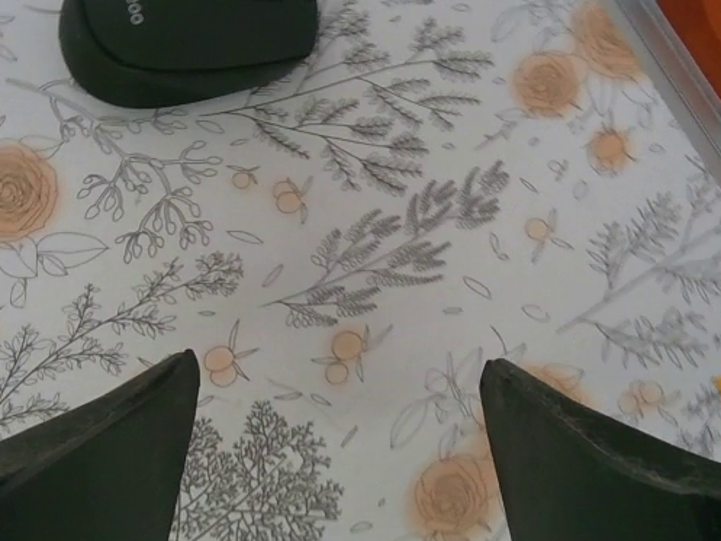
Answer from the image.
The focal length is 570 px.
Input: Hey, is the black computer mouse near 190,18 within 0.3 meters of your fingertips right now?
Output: Yes
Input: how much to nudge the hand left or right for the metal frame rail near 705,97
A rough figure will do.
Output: Right 0.17 meters
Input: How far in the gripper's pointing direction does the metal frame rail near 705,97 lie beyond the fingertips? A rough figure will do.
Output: About 0.16 meters
